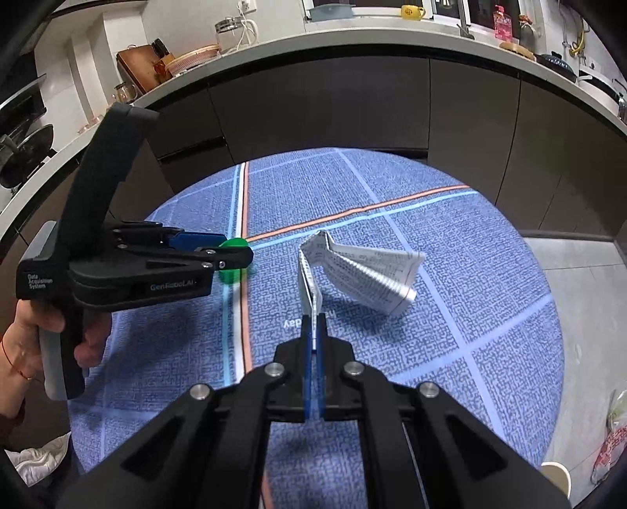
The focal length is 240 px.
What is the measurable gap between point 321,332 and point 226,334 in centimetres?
10.4

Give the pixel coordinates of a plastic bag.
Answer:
(611, 443)

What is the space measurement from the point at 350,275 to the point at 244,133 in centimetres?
76.8

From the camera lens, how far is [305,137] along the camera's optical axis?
0.71 meters

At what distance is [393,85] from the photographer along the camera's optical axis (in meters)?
0.53

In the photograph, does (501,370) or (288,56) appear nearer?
(501,370)

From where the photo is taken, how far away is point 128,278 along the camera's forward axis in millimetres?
86

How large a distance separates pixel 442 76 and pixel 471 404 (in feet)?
2.54

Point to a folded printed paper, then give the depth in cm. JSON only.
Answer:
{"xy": [365, 274], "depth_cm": 13.2}

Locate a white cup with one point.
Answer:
(557, 476)

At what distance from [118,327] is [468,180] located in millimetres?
1018

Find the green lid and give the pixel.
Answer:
[233, 274]

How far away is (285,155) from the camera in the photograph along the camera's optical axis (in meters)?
0.37

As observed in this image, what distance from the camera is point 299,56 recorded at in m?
0.50

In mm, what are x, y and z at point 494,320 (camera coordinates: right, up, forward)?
(136, -45, 141)

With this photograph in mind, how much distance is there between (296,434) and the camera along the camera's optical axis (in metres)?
0.12

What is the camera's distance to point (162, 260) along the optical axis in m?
0.12

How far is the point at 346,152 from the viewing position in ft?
1.13

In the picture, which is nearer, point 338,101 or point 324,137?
point 338,101

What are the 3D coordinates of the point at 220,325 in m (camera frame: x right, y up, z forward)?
(-0.078, -0.053, 0.183)
